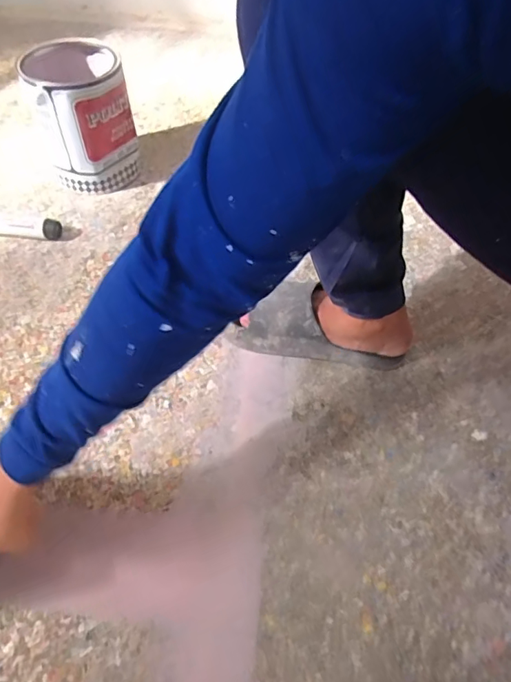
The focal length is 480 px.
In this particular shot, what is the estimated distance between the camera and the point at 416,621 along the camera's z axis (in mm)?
500

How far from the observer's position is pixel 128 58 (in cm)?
126.7

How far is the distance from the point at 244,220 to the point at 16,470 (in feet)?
0.847

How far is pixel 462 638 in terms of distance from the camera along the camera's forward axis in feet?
1.616

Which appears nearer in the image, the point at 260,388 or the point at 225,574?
the point at 225,574

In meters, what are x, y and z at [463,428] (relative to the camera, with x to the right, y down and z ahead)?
(0.277, 0.117, 0.632)

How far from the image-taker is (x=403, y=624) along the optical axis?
0.499 m

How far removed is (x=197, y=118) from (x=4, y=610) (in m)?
0.972

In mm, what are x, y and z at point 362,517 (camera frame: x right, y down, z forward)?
(126, 208, 561)

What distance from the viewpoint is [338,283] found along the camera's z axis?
1.716 feet

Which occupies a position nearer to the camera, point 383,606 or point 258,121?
point 258,121

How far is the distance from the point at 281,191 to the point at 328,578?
0.439m

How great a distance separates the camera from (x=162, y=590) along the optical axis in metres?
0.506

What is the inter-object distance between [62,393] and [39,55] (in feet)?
2.346

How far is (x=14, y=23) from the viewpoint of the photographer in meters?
1.308

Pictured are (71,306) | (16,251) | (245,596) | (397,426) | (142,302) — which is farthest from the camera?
(16,251)

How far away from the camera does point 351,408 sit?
64.4 centimetres

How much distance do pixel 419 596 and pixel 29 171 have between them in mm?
953

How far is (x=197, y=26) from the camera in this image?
4.345 ft

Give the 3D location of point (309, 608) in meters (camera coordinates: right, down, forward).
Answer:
(0.057, 0.284, 0.504)

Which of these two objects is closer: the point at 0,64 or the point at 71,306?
the point at 71,306

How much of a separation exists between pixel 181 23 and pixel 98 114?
30.37 inches

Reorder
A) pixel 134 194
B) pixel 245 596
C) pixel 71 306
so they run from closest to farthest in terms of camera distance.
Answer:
pixel 245 596, pixel 71 306, pixel 134 194
